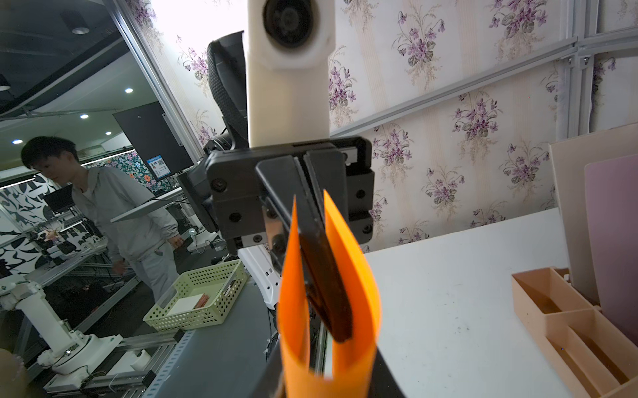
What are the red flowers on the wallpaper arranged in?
The flowers on the wallpaper are purple, not red, and they are arranged in scattered bunches.
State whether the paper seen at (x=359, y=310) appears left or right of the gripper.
right
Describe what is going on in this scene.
A dark gripper on a white robot arm is above a work area, with a bright orange object standing up close to the camera. There is a white table with a peach-colored organizer on the right, and a wall with floral wallpaper behind it. On the left, a person in light-colored clothes stands near other equipment and a yellow-green basket.
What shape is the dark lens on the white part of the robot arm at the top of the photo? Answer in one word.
Round
